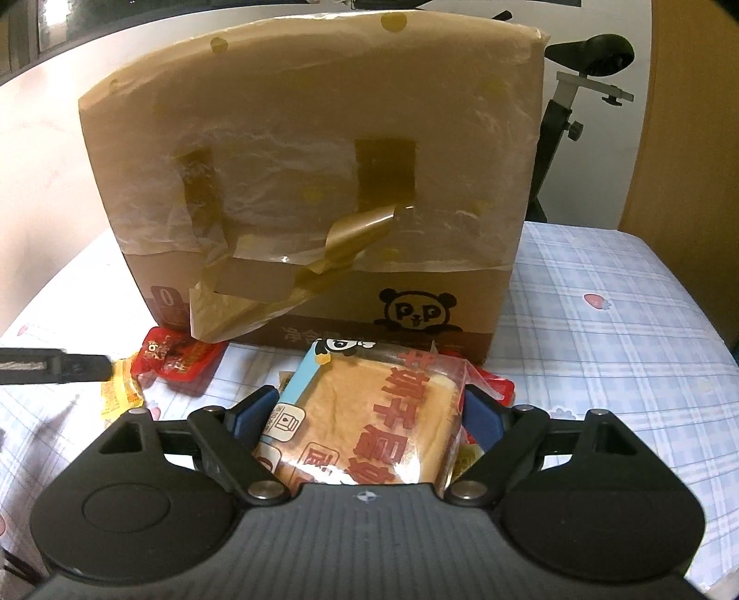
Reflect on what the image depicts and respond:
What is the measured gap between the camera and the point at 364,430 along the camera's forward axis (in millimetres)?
107

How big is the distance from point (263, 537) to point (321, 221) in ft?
0.513

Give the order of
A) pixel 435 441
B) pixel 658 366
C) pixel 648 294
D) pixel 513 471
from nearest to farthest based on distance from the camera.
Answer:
1. pixel 513 471
2. pixel 435 441
3. pixel 658 366
4. pixel 648 294

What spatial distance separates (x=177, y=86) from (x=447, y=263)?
176mm

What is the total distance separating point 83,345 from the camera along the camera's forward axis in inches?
10.24

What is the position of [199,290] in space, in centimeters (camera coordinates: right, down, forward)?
(-10.4, -0.9, 19.4)

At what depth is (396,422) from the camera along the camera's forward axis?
110mm

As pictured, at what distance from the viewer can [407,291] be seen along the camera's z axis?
199 mm

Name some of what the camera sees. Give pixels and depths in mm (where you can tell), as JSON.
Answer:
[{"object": "wrapped bread cake", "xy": [370, 416], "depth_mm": 111}, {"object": "exercise bike", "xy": [587, 79], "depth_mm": 545}, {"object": "wooden panel", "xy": [688, 116]}, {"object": "cloth", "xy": [601, 333], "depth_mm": 249}]

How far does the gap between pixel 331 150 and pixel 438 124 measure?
51 millimetres

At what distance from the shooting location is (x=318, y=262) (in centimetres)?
17.4

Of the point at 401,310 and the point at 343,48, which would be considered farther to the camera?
the point at 401,310

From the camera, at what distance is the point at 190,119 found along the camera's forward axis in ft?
0.481

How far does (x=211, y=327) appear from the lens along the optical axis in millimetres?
176

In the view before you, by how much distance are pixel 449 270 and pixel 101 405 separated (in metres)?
0.281

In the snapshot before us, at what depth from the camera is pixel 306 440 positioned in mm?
104

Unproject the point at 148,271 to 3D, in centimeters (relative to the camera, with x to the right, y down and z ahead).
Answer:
(-17.0, -2.5, 22.8)

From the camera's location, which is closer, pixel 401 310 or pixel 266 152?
pixel 266 152
